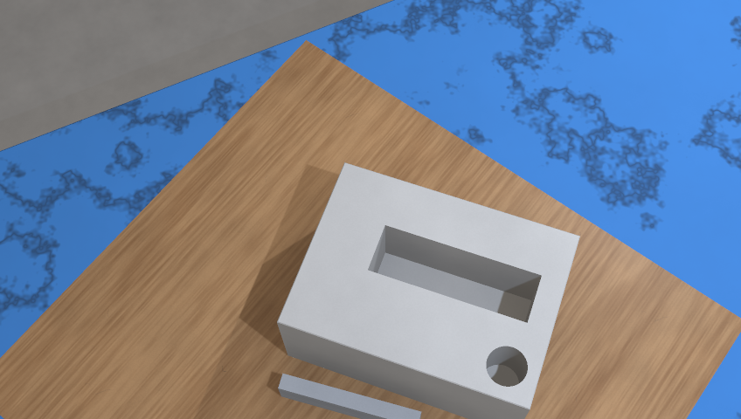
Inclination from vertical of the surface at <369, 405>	90°
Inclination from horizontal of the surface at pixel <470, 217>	0°
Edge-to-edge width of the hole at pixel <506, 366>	2 cm
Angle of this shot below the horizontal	64°
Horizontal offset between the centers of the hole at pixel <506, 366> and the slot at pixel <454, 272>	6 cm
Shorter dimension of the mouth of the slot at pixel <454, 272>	3 cm
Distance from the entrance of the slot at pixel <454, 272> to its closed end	4 cm
